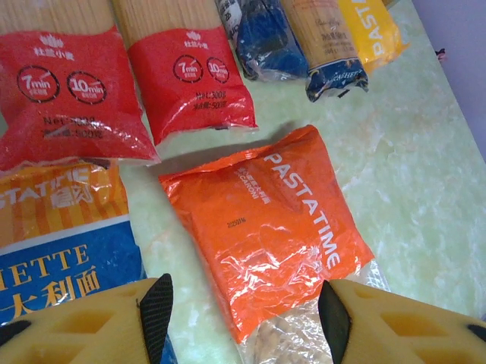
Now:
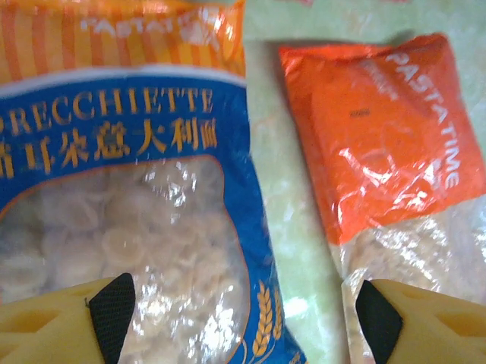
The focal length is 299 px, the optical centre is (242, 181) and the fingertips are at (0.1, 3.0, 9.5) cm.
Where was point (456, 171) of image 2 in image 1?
[334, 251]
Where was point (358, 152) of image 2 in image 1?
[240, 257]
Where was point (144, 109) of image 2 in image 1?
[13, 284]
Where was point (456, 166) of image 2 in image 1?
[334, 247]
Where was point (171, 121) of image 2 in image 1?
[44, 287]
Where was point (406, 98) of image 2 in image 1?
[278, 198]
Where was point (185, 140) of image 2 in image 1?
[60, 298]
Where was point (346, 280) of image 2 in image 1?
out of view
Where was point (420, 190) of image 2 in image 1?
[307, 276]
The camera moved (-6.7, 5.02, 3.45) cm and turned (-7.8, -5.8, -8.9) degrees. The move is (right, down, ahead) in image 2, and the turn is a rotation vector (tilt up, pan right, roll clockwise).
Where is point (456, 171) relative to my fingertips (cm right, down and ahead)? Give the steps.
Same point in image 1: (334, 251)
Lens distortion: small
Corrected for the turn = (334, 251) rotated by (7.8, 5.8, 8.9) degrees = (356, 227)
Disparity in x = 356 - 456 = -100 px
Pixels from centre = 356 - 242 = 114 px
Depth = (focal length * move right - pixels from centre * move ahead) / disparity = (299 * (-6.7) - 114 * 3.45) / (-100) = (-2003.3 - 393.3) / (-100) = -2396.6 / (-100) = 24.0 cm
Right of the camera = (x - centre x) * depth / focal length = (456 - 242) * 24.0 / 299 = 17.2 cm
Down from the camera = (y - centre y) * depth / focal length = (171 - 181) * 24.0 / 299 = -0.8 cm
Offset = (right, down, depth) - fingertips = (17.2, -0.8, 24.0) - (0.1, 3.0, 9.5) = (17.1, -3.8, 14.5) cm
Between the fingers? no
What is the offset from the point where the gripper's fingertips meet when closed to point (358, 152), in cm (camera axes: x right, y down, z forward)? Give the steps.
Same point in image 1: (240, 257)
Lens distortion: small
Corrected for the turn = (240, 257) rotated by (7.8, 5.8, 8.9) degrees = (262, 216)
Disparity in x = 262 - 358 = -96 px
Pixels from centre = 262 - 242 = 20 px
Depth = (focal length * move right - pixels from centre * move ahead) / disparity = (299 * (-6.7) - 20 * 3.45) / (-96) = (-2003.3 - 69) / (-96) = -2072.3 / (-96) = 21.6 cm
Right of the camera = (x - centre x) * depth / focal length = (358 - 242) * 21.6 / 299 = 8.4 cm
Down from the camera = (y - centre y) * depth / focal length = (152 - 181) * 21.6 / 299 = -2.1 cm
Offset = (right, down, depth) - fingertips = (8.4, -2.1, 21.6) - (0.1, 3.0, 9.5) = (8.3, -5.1, 12.1) cm
Between the fingers? no
